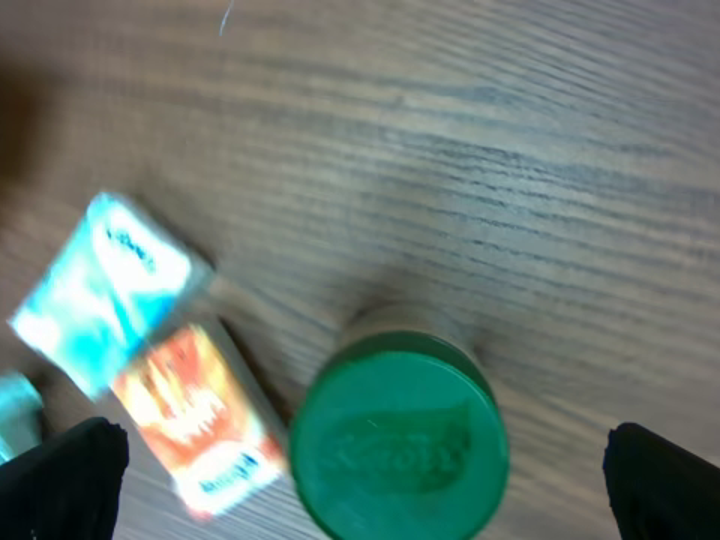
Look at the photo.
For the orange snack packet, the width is 5.3cm.
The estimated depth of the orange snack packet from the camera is 21.0cm.
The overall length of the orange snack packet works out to 7.5cm.
